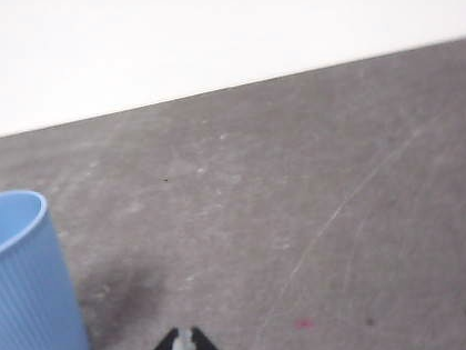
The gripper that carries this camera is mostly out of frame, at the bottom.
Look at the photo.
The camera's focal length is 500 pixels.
Along the approach direction, how far is the cup past the fingertips?
a: 168 millimeters
b: 119 millimeters
Answer:
b
How far to the left or right of where the gripper is pointing is the cup?
a: right 93 millimeters
b: left 93 millimeters
Answer:
b
